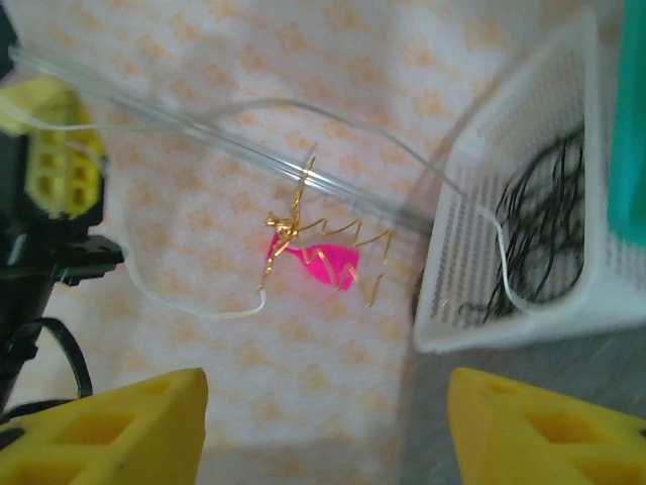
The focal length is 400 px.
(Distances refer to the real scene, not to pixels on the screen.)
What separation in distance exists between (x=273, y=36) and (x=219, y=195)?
32.8 centimetres

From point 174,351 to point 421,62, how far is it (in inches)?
24.30

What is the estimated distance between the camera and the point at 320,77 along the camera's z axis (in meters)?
0.671

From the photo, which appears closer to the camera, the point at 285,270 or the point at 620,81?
the point at 620,81

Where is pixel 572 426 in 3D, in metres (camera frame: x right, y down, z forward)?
(0.044, 0.034, 0.070)

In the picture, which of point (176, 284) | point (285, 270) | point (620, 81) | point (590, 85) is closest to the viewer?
point (620, 81)

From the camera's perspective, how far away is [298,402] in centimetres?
69.5

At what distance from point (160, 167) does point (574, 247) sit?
2.407 ft

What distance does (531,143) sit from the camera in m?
0.553

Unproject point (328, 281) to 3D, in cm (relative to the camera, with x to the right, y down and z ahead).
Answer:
(0.3, 8.0, 75.6)

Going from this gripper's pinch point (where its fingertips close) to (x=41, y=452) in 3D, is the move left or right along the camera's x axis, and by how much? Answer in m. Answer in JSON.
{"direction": "left", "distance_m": 0.043}

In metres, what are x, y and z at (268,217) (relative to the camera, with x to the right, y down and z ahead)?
(-0.122, -0.045, 0.828)

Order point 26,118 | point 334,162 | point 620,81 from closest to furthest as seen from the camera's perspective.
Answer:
1. point 26,118
2. point 620,81
3. point 334,162

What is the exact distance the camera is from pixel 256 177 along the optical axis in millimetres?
859

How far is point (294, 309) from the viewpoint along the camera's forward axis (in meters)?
0.763

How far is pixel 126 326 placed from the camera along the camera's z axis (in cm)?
66.6

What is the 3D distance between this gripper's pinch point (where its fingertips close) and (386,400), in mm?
711

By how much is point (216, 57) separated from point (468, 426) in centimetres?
74.4

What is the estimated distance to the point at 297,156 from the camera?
858 millimetres

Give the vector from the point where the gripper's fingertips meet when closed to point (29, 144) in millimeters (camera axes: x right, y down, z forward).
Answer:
(-132, -77, 80)

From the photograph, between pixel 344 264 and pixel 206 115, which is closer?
pixel 344 264

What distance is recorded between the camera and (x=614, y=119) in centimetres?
30.1

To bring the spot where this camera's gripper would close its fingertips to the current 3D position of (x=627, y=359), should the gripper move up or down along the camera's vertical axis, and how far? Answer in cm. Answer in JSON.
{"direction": "down", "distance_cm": 6.6}

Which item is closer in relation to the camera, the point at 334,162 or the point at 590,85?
the point at 590,85

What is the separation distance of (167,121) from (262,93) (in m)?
0.238

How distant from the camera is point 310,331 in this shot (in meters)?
0.754

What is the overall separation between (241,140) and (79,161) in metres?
0.682
